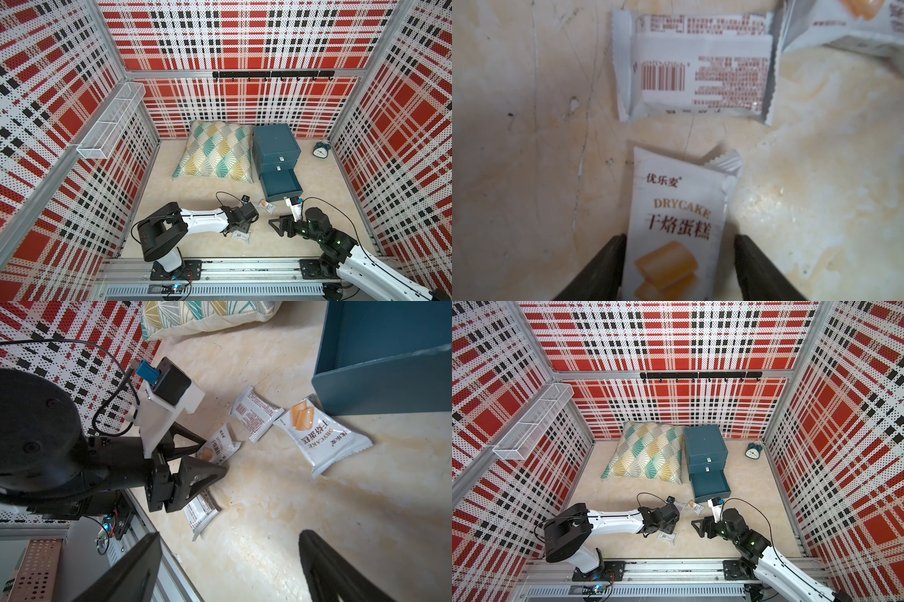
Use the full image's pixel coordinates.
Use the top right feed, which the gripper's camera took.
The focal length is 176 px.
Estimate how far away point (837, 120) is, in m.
0.10
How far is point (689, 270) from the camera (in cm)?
7.9
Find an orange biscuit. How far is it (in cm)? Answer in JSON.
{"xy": [675, 207], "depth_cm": 8.0}
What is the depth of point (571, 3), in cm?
9.6
